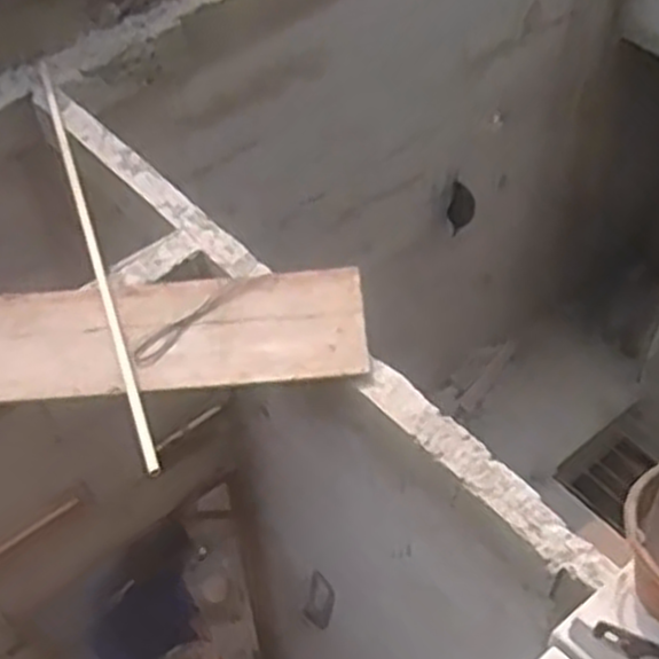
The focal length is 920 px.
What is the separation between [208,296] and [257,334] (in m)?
0.176

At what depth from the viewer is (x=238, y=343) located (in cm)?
221.3

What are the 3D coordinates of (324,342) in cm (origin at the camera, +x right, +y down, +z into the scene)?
(-1.3, 3.7, 221.5)

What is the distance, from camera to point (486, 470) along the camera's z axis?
198.2 centimetres

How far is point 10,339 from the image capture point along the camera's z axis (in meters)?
2.212

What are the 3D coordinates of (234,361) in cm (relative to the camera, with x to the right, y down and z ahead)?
(-22.4, 8.0, 216.8)

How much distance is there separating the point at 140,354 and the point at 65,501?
0.835 meters

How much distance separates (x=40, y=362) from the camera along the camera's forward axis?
215.1 centimetres

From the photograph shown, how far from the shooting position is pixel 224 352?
7.254ft

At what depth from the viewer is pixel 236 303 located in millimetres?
2288

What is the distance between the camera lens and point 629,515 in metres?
1.350

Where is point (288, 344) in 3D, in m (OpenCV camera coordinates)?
(-0.101, 0.042, 2.227)

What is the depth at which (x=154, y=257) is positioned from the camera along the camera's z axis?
252.7 cm

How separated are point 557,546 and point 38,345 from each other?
50.03 inches

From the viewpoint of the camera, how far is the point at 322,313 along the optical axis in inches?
88.47
